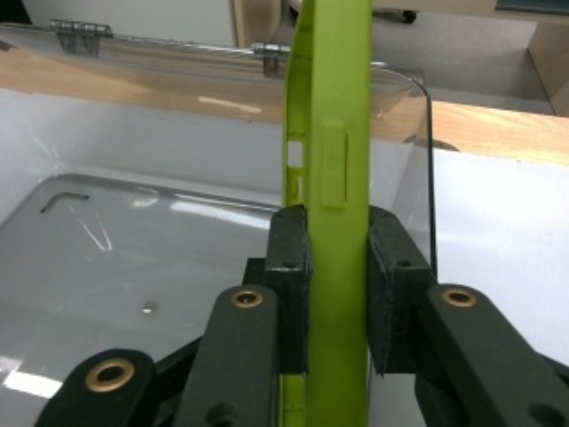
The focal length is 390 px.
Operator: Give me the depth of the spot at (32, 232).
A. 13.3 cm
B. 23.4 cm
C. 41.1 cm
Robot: B. 23.4 cm
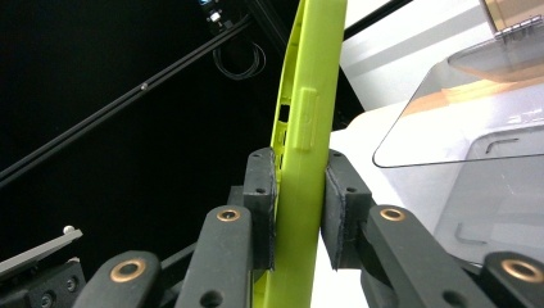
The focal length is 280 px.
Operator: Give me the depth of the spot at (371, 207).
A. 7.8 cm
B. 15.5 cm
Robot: A. 7.8 cm
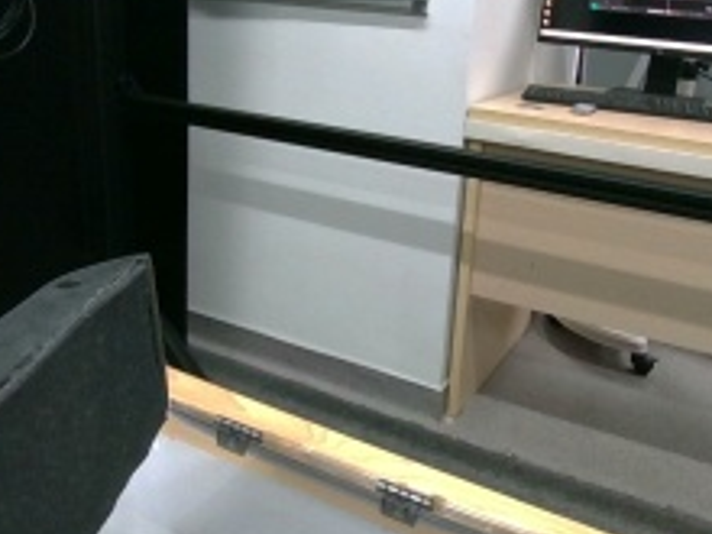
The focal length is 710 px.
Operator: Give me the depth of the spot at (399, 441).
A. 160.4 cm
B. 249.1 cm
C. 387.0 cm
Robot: A. 160.4 cm
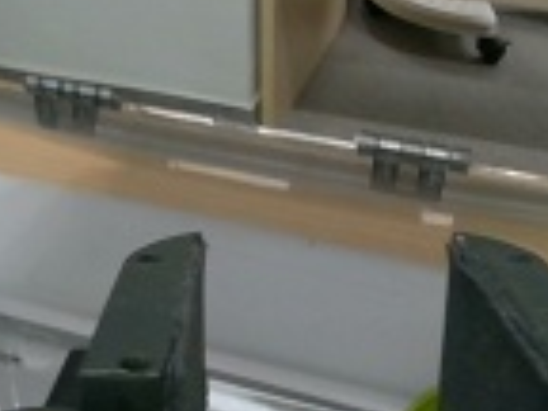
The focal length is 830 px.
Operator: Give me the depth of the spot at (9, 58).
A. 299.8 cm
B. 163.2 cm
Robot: B. 163.2 cm
